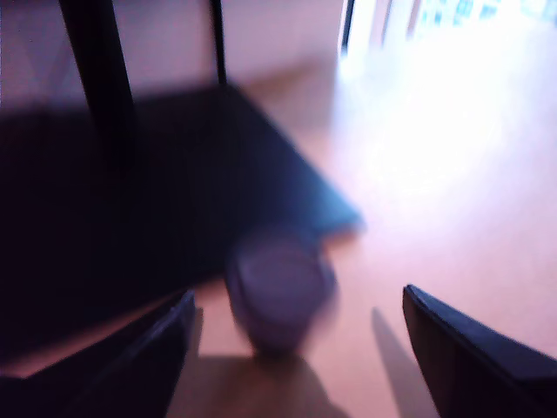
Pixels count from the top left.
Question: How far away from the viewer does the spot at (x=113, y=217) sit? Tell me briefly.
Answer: The spot at (x=113, y=217) sits 19.7 cm from the camera.

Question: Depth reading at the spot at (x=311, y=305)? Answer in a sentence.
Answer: The distance from the camera to the spot at (x=311, y=305) is 12.3 cm.

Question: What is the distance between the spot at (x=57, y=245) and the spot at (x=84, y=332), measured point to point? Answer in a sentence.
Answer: The vector from the spot at (x=57, y=245) to the spot at (x=84, y=332) has a length of 5.1 cm.

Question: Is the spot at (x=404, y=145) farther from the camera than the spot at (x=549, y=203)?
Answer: Yes

